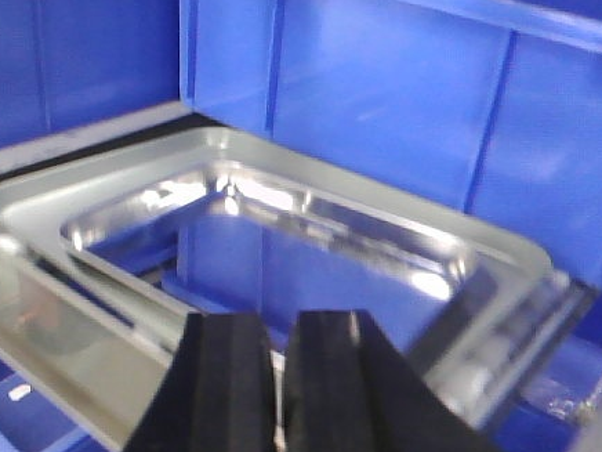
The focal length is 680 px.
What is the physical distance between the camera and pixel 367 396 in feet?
0.314

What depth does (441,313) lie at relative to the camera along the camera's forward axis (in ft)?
1.423

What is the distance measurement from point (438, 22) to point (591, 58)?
0.102 m

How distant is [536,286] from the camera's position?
462 millimetres

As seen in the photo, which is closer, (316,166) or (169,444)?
(169,444)

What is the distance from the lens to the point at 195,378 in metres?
0.100

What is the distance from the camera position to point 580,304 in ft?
1.546

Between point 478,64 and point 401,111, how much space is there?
71 mm

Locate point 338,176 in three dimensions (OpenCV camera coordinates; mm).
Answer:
(31, -41, 560)

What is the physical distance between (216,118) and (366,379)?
0.569 m

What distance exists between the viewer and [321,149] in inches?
22.70

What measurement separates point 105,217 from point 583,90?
0.342 metres

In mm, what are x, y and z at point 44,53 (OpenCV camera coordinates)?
(-223, -150, 574)

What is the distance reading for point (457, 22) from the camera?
18.21 inches

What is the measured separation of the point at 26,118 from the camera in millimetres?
587

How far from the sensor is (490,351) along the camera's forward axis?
1.305 ft

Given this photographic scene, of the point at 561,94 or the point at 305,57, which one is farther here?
the point at 305,57

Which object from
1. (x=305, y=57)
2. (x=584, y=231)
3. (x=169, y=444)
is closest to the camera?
(x=169, y=444)

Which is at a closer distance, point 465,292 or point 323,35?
point 465,292

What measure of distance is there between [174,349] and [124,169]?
0.254 metres

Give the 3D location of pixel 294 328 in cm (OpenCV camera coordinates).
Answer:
(-0.1, 1.7, 11.4)

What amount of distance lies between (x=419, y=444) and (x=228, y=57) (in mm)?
555

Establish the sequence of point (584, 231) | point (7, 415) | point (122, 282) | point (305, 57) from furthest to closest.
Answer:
point (7, 415) > point (305, 57) > point (584, 231) > point (122, 282)
